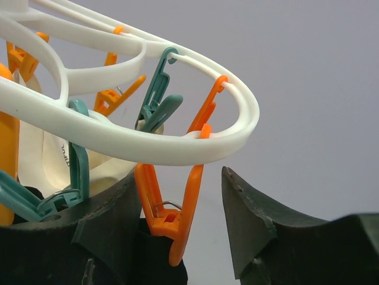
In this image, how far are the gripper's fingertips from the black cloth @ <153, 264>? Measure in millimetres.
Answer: About 53mm.
